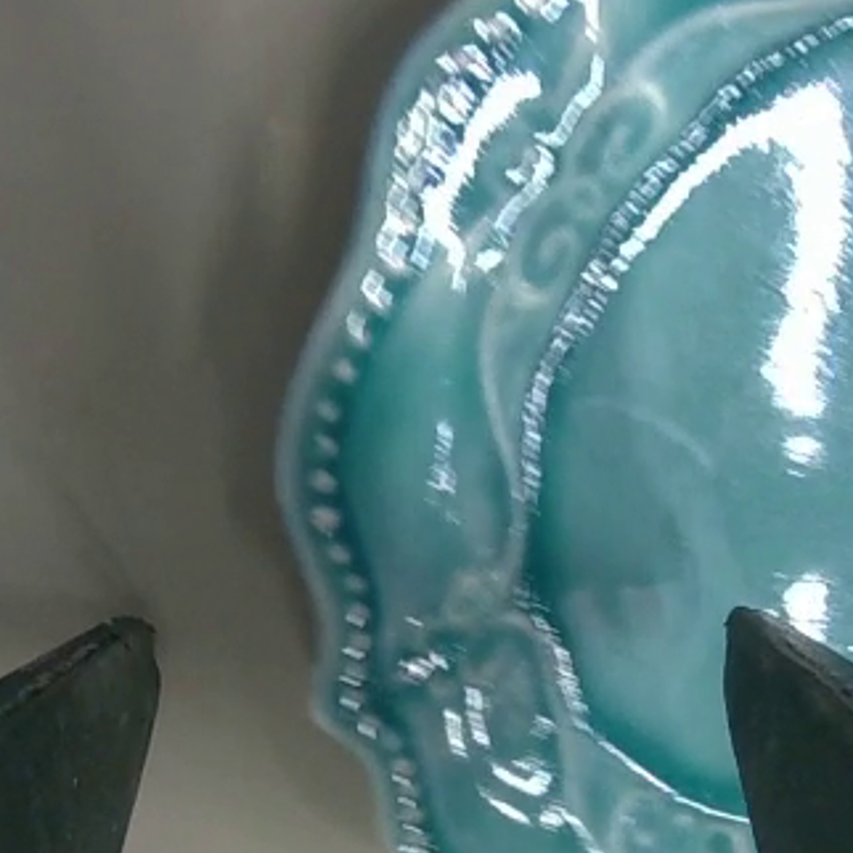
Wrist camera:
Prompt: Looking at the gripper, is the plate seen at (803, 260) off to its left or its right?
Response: right

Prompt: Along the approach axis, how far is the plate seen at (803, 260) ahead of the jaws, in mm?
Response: 36

